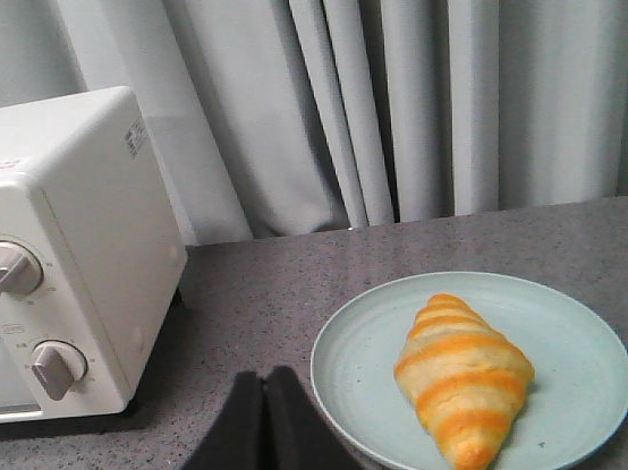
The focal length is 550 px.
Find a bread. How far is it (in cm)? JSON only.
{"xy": [465, 378], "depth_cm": 32.5}
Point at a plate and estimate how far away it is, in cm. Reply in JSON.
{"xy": [576, 407], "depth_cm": 33.6}
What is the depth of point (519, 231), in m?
0.530
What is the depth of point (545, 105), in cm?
54.3
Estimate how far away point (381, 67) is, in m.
0.538
